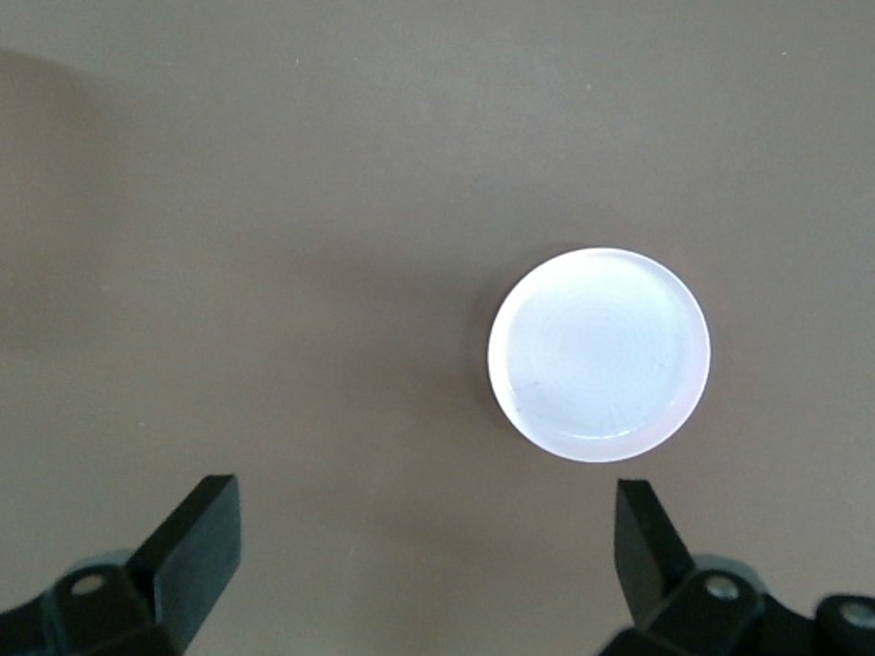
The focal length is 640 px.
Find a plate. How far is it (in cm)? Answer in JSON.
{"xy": [599, 350], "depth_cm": 55.2}
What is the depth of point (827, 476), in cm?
56.5
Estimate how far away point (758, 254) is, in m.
0.541
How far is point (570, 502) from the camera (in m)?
0.575
